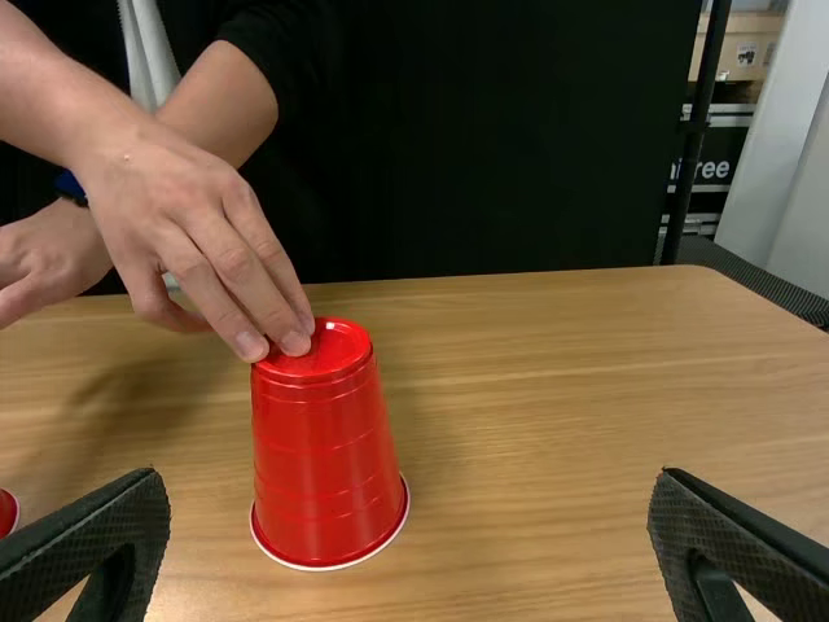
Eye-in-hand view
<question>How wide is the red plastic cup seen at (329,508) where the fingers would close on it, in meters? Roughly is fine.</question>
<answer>0.08 m</answer>
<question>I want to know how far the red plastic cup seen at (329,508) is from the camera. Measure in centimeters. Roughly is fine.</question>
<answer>26 cm</answer>
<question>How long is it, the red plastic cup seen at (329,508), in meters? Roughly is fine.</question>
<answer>0.14 m</answer>
